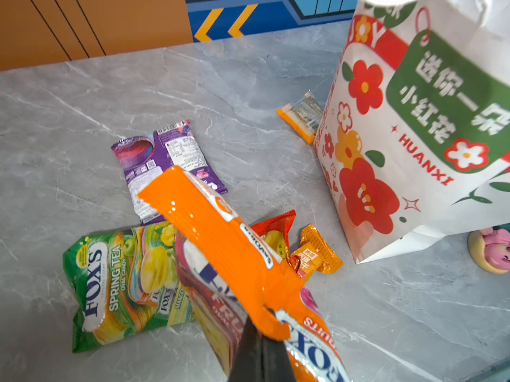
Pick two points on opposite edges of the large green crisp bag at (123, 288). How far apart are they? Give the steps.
Actual span ~ 12.5 cm
Edge pixels: (112, 231), (133, 335)
Apparent span = sqrt((133 - 112)**2 + (335 - 231)**2) = 106 px
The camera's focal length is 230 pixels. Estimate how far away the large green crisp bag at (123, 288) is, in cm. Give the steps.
Distance = focal length * actual span / apparent span = 230 * 12.5 / 106 = 27.1 cm
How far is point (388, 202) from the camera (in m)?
0.228
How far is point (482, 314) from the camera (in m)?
0.309
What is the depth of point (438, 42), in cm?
15.0
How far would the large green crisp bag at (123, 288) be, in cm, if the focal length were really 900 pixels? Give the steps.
Distance = focal length * actual span / apparent span = 900 * 12.5 / 106 = 106.1 cm
